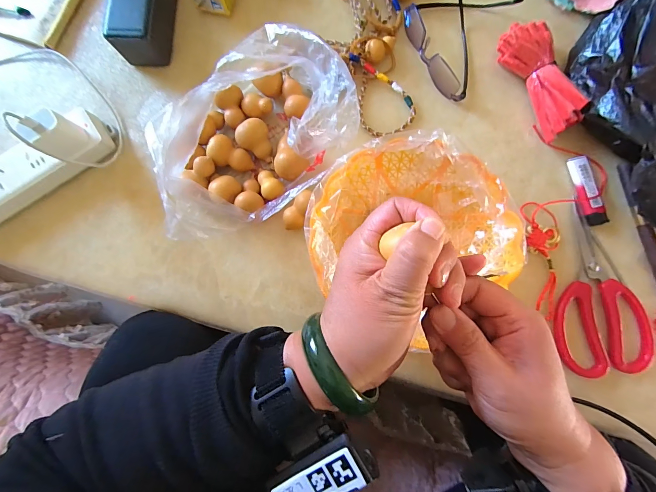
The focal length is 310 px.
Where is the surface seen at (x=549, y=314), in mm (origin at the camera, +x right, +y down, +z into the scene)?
(247, 75, 350)

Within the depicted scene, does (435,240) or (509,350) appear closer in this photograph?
(435,240)

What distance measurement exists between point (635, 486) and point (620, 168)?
318 mm

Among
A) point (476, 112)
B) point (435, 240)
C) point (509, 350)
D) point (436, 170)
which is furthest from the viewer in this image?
point (476, 112)

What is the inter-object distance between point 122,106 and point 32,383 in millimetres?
409

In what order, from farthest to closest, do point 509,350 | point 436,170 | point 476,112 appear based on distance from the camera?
point 476,112 > point 436,170 > point 509,350

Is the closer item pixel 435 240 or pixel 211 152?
pixel 435 240

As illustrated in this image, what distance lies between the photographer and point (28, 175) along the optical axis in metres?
0.36

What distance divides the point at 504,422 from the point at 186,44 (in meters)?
0.52

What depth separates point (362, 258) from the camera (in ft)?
0.65

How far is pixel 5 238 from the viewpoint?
1.228 feet

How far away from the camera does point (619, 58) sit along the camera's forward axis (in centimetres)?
31.2

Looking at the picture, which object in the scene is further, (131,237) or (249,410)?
(131,237)

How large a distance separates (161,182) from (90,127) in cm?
18.0

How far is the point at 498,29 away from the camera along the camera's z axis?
386 millimetres

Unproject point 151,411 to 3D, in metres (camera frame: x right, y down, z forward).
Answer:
(-0.116, 0.109, 0.210)

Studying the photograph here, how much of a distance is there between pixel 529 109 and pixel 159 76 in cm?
46.0

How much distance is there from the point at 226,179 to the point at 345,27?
248 millimetres

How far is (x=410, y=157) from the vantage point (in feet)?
1.10

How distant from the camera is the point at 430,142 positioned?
30.0 cm

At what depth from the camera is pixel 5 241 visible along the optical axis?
37.4cm

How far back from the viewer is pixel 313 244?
11.91 inches

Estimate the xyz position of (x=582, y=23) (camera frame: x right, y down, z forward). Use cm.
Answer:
(31.0, -27.2, 37.5)
